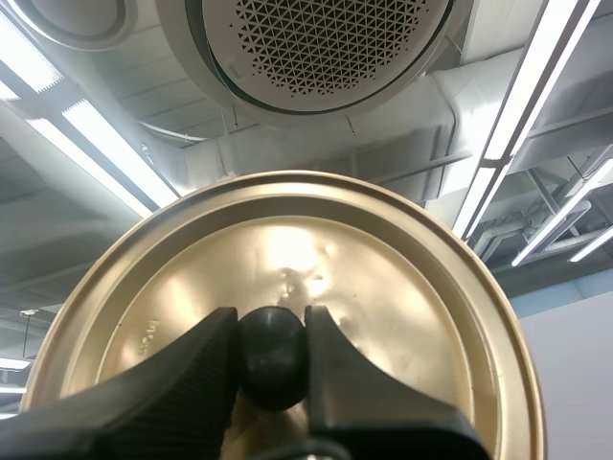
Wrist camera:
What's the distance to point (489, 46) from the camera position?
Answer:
1.93 m
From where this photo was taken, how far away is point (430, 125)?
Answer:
1.94 m
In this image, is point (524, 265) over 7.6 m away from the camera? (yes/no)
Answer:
no
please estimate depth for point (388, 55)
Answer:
1.27 m
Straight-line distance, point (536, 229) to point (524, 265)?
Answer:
1.08 m
